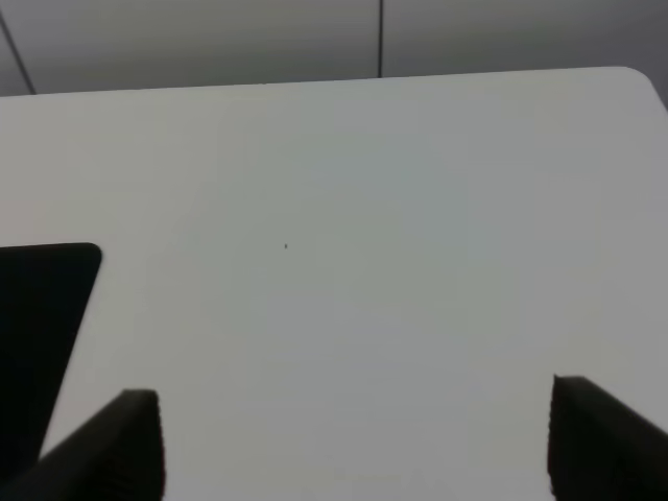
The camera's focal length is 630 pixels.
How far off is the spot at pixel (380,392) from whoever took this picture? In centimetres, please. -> 42.3 cm.
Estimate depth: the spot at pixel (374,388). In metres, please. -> 0.425 m.
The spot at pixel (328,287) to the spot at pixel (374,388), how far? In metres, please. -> 0.095 m.
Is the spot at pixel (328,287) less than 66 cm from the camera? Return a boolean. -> True
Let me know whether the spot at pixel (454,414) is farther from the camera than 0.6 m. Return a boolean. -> False
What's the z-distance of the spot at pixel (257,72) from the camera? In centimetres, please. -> 76.8 cm.
